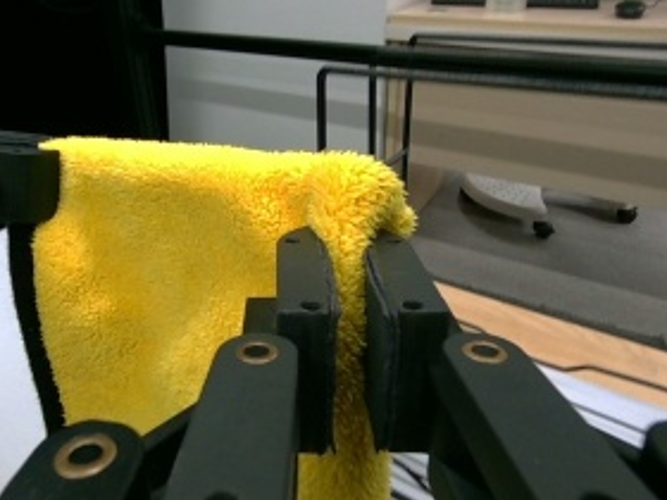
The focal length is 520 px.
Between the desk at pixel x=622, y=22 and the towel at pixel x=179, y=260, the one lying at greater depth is the desk.
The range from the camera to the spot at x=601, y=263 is 1.73 meters.
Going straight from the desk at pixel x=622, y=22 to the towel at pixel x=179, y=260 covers 1.39 meters.
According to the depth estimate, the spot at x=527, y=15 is 1.35 meters from the camera.
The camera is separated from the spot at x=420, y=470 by 0.36 meters.
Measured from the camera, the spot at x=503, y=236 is 1.86 meters away.
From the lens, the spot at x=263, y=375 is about 0.06 meters away.
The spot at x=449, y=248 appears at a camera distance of 1.80 meters.
